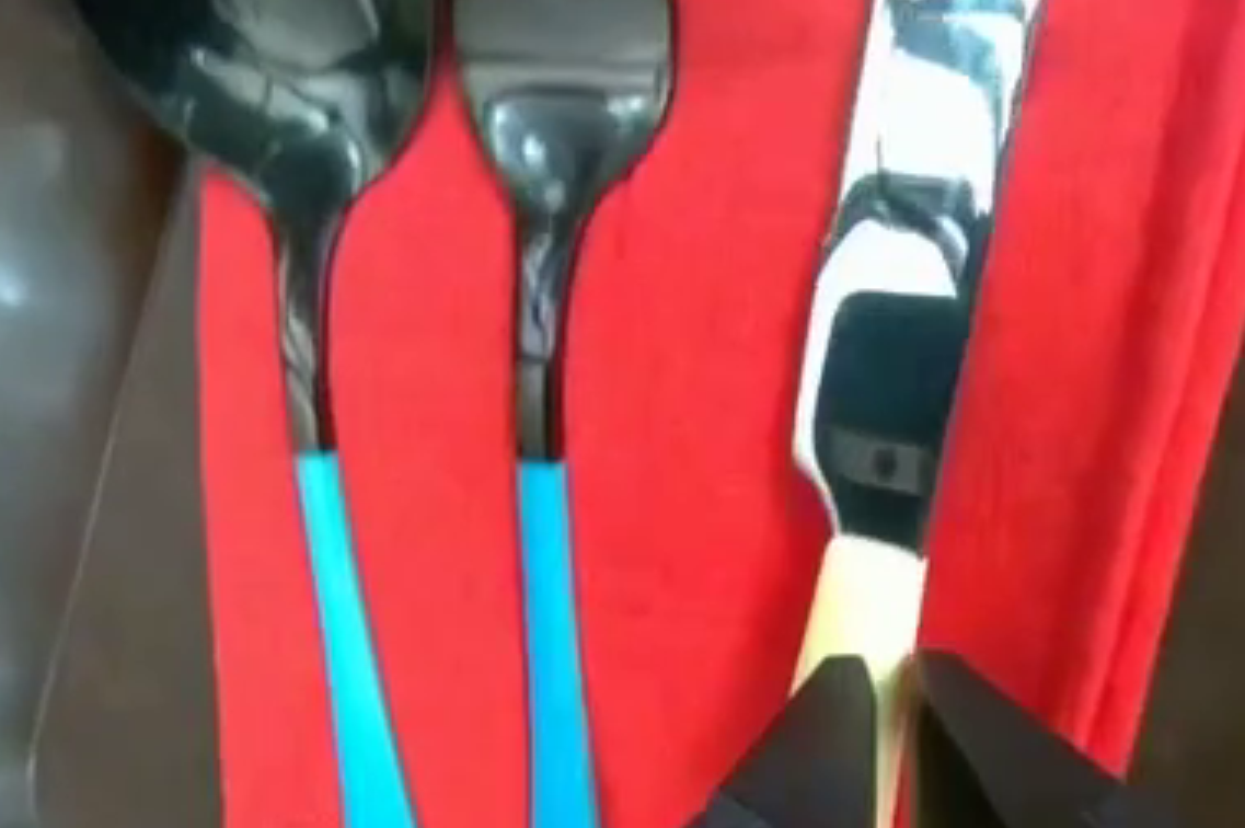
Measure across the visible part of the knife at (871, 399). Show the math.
Actual span ≈ 1.6 cm
Opposite edges: (800, 387), (949, 414)
Span in the image = √((949 - 800)² + (414 - 387)²) = 151 px
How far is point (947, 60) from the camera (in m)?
0.103
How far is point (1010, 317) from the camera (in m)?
0.109
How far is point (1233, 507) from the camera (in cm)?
11.4
